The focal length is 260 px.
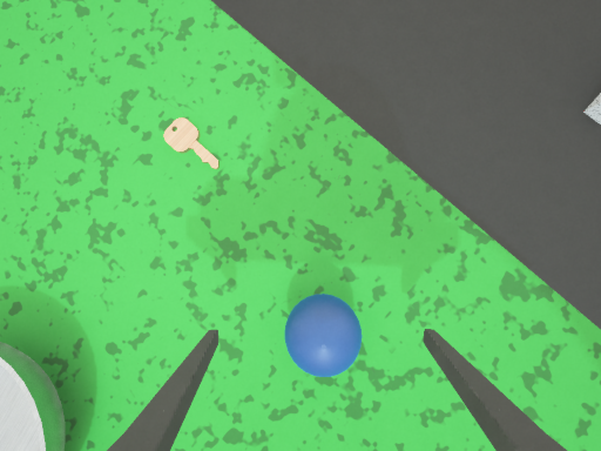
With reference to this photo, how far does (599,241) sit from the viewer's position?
1.004 m

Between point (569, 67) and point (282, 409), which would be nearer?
point (282, 409)

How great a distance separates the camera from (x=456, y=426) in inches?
6.28

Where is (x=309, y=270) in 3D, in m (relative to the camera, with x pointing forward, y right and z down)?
(0.174, 0.006, 0.030)

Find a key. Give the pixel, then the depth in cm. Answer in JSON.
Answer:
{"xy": [188, 141], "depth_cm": 18.5}

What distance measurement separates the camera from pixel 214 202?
183mm

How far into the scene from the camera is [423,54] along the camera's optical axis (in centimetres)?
112.0

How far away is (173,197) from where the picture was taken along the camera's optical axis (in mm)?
185

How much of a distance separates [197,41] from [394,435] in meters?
0.297

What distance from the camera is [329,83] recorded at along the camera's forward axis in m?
1.132

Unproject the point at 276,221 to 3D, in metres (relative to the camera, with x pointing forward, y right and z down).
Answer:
(0.179, -0.016, -0.003)

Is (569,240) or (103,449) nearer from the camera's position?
(103,449)

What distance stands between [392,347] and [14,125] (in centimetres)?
31.2

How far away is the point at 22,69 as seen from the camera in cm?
20.2

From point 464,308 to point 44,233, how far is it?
0.948ft

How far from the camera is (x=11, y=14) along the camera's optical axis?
0.208 meters

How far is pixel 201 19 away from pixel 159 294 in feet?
0.661

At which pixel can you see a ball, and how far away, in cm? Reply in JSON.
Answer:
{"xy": [323, 335], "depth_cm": 12.9}

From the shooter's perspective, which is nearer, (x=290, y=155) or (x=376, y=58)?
(x=290, y=155)
